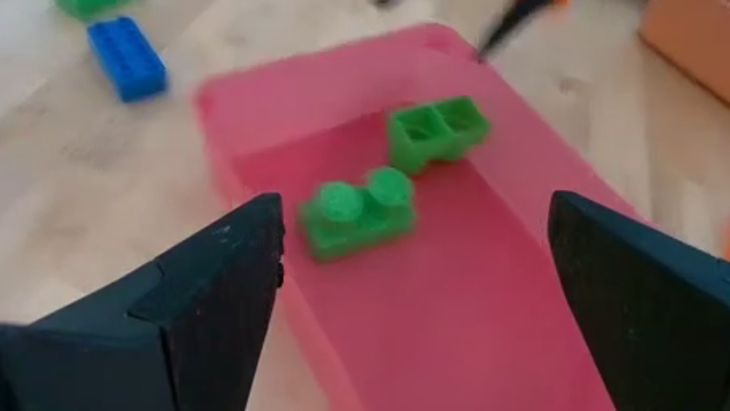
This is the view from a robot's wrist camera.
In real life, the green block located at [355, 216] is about 6 cm long.
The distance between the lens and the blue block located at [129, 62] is 34 cm.
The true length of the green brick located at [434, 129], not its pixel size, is 7 cm.
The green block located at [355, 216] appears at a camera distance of 28 cm.
